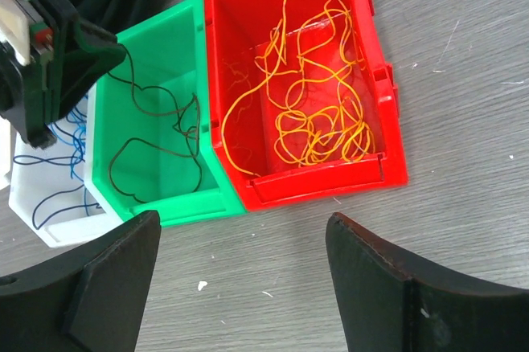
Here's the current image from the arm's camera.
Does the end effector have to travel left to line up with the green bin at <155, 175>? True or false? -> True
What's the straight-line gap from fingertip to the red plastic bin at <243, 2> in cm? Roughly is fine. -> 21 cm
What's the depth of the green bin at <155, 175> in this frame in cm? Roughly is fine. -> 36 cm
